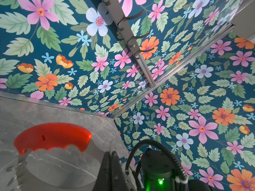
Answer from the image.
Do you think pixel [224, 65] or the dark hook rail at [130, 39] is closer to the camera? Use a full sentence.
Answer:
Checking pixel [224, 65] against the dark hook rail at [130, 39], the one with less depth is the dark hook rail at [130, 39].
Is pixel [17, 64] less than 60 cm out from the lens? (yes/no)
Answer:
Yes
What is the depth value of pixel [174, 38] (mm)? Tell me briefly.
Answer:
Pixel [174, 38] is at a depth of 566 mm.
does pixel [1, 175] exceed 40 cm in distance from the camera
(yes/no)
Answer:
No
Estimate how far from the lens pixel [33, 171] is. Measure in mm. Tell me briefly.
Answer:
Looking through the camera, pixel [33, 171] is about 236 mm away.
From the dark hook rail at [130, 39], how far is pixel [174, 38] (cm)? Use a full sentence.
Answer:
Pixel [174, 38] lies at a distance from the dark hook rail at [130, 39] of about 30.2 cm.
